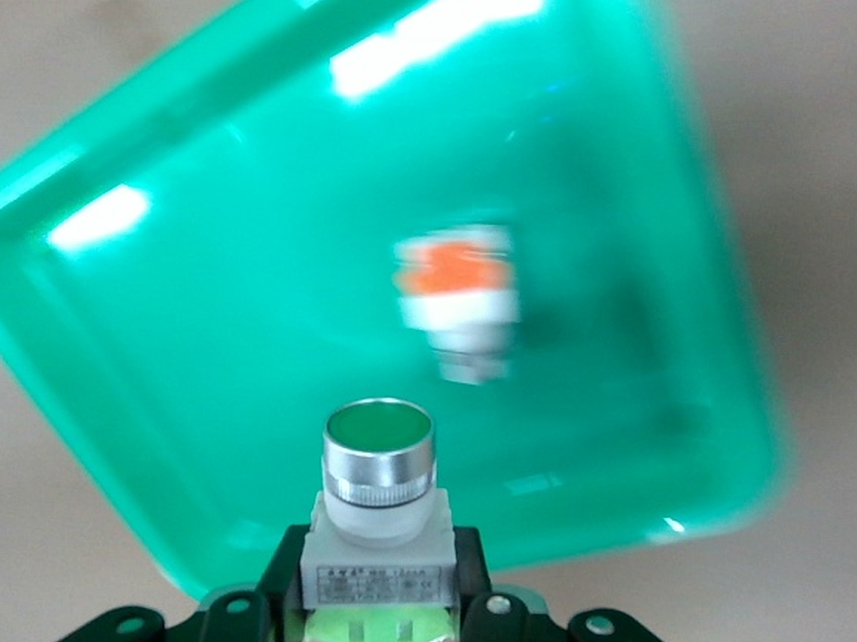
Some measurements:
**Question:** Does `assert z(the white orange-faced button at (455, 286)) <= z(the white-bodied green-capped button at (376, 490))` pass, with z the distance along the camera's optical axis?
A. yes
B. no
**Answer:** B. no

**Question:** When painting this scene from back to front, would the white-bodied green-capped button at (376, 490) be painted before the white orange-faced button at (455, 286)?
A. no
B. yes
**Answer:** A. no

